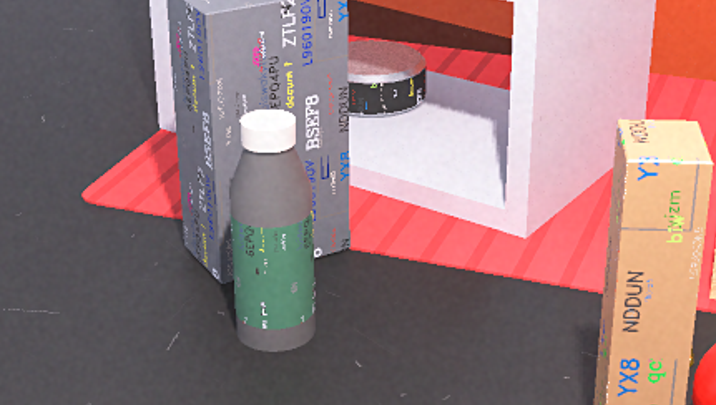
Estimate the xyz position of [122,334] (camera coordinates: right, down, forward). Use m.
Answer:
(-0.138, 0.077, 0.803)

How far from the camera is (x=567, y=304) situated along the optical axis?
2.717 feet

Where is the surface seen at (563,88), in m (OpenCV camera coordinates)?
(0.135, -0.075, 0.890)

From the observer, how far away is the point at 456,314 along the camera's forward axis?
81.9 centimetres

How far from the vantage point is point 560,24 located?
33.87 inches

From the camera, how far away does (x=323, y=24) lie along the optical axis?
2.659 feet

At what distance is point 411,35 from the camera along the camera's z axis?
4.124 feet

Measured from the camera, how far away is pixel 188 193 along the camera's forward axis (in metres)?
0.863

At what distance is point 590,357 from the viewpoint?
77.6 centimetres

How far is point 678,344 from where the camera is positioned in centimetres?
60.5

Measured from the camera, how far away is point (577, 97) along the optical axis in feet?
2.989
